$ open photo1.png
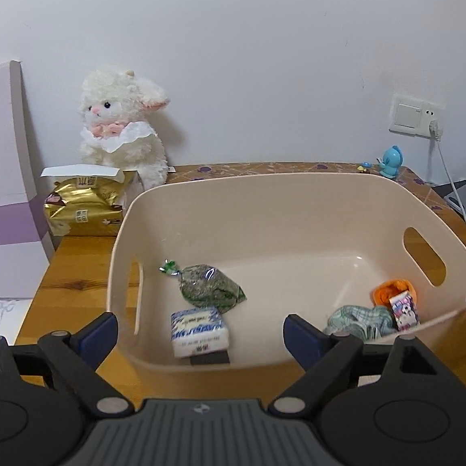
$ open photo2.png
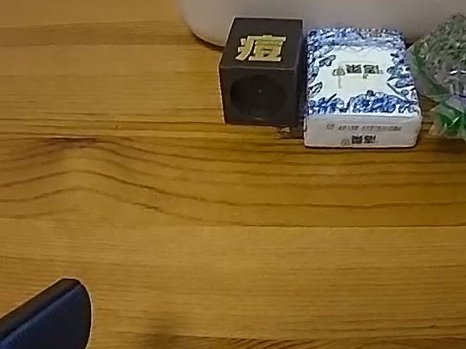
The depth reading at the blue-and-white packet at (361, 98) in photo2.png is twenty-six centimetres.
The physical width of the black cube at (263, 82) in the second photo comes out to four centimetres.
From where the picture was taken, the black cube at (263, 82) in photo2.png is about twenty-six centimetres away.
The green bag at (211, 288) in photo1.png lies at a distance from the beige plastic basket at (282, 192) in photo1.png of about thirteen centimetres.
